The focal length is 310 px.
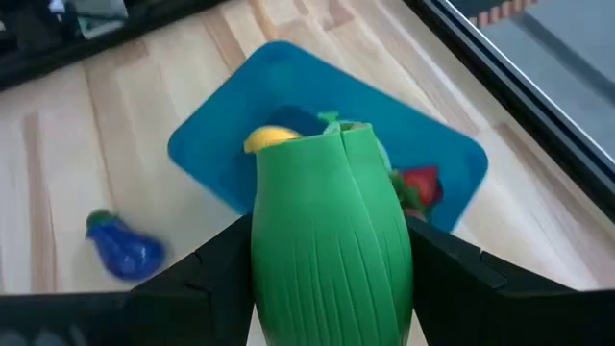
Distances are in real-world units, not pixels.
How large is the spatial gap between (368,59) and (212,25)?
0.18m

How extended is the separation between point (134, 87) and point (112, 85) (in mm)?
25

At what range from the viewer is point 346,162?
82mm

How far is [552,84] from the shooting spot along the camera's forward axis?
4.236 ft

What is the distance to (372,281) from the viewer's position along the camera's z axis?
0.08 metres

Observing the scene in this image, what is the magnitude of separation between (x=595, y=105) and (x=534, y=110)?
1387mm

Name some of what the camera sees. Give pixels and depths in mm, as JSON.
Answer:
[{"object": "green ribbed vegetable", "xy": [331, 239], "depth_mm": 76}, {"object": "teal tub", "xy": [452, 153], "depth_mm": 214}]

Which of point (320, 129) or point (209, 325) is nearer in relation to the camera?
point (209, 325)

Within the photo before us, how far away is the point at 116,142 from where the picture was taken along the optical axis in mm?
299

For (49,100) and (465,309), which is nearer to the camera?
(465,309)

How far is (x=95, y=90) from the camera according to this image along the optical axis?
0.33 meters

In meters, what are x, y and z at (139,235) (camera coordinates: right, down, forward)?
(-0.126, 0.049, 0.237)

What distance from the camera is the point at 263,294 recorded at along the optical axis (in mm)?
81

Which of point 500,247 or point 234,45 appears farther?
point 234,45

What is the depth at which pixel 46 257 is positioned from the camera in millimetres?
258

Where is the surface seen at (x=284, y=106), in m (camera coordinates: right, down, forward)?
(-0.020, -0.062, 0.297)

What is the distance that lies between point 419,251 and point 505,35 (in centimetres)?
171.6

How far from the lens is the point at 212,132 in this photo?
24.7 cm
